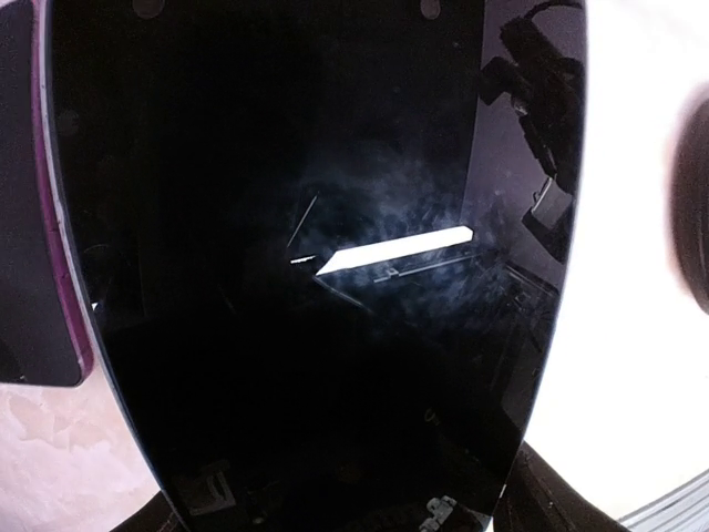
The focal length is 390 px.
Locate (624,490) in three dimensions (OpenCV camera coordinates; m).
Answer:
(0.170, 0.142, 0.178)

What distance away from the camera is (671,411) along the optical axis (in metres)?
0.166

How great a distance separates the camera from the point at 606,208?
129mm

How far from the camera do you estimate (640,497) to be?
0.607 ft

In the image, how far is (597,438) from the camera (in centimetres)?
16.0

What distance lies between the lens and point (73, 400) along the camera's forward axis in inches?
4.99

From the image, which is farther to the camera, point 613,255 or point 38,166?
point 613,255

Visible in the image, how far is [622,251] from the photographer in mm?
135

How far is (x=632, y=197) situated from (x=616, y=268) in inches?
1.18

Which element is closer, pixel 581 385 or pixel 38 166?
pixel 38 166

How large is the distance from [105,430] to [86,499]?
0.058 metres

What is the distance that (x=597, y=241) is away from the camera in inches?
5.21

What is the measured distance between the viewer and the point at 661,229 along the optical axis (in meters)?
0.135

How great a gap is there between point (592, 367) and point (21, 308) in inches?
9.13

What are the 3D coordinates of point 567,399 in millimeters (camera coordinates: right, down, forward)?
(94, 59, 149)

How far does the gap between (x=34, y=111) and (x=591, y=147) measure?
19.6 centimetres

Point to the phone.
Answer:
(310, 266)

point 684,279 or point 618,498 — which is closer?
point 684,279
